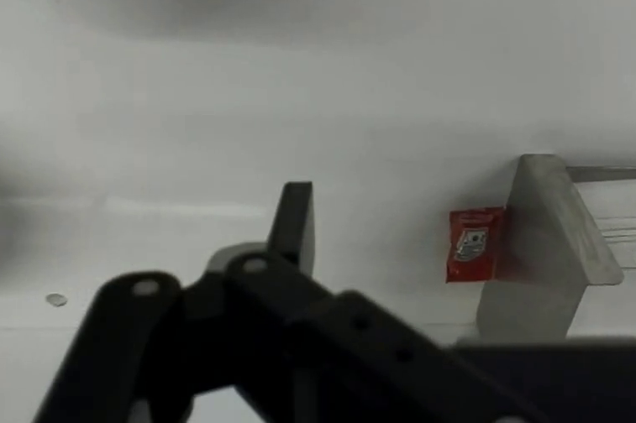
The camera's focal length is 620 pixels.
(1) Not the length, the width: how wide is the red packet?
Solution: 33 mm
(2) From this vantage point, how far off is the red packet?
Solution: 429 mm
